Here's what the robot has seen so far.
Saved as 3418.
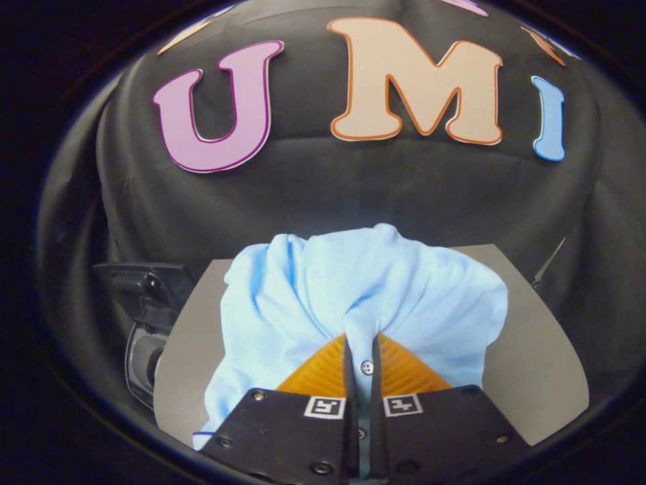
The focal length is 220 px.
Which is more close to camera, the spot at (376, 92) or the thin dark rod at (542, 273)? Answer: spot at (376, 92)
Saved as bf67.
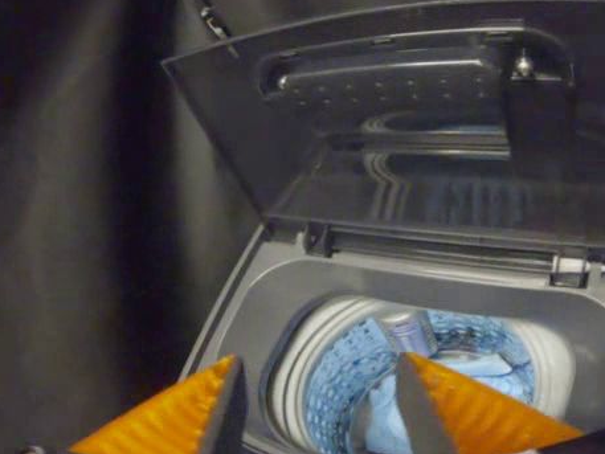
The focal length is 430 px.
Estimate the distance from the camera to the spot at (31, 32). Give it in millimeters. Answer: 325
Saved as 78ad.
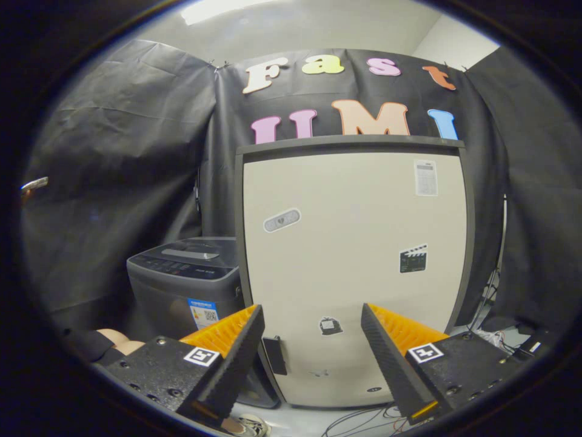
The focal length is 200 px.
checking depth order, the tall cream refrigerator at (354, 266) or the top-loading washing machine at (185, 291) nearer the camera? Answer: tall cream refrigerator
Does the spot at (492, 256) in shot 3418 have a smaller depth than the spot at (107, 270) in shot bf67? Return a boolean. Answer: True
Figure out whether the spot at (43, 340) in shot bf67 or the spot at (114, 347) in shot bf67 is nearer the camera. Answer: spot at (43, 340) in shot bf67
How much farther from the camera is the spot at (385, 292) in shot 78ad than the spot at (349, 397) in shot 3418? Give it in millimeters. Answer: 161
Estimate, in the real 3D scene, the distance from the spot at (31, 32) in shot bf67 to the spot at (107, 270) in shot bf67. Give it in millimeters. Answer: 296
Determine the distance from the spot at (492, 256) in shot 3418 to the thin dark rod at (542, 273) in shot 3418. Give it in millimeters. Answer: 739
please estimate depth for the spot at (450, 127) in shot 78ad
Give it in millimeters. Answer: 610
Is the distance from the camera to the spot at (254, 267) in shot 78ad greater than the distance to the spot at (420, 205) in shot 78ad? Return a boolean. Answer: True
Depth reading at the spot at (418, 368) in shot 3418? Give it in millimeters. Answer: 86
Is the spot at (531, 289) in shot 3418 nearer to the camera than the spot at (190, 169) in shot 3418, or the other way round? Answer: spot at (531, 289) in shot 3418
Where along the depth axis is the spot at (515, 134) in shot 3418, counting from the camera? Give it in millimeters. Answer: 254
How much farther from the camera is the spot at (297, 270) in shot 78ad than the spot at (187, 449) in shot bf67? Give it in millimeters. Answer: 174
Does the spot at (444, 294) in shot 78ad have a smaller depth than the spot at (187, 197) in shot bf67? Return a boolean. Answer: True
